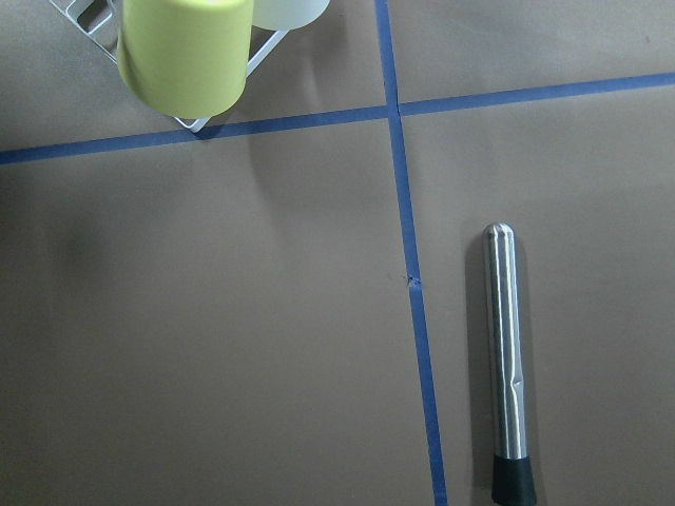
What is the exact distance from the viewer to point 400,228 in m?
0.379

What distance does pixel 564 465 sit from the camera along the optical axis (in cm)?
37.9

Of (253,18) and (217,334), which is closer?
(253,18)

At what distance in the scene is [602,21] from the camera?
381mm

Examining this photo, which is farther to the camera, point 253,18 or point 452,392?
point 452,392

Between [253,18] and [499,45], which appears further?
[499,45]

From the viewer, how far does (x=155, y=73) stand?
25.9cm

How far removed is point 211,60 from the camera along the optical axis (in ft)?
0.832

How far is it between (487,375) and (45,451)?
1.133 ft

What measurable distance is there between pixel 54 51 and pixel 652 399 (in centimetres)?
53.6

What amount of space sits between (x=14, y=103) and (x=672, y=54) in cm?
51.4

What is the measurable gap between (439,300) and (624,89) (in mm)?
220

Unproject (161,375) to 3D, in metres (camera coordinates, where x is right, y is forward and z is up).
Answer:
(-0.135, 0.377, -0.092)

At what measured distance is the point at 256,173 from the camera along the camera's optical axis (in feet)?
1.241

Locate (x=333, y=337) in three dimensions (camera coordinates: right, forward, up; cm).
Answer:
(-0.3, 37.8, -6.3)

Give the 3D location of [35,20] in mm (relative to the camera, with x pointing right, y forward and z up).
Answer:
(-234, 376, 182)

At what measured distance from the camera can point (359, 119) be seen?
0.379 metres

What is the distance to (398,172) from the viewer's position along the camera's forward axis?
0.379 metres

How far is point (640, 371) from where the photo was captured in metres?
0.380

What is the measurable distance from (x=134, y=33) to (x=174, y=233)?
0.164 m

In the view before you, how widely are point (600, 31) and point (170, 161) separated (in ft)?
1.147
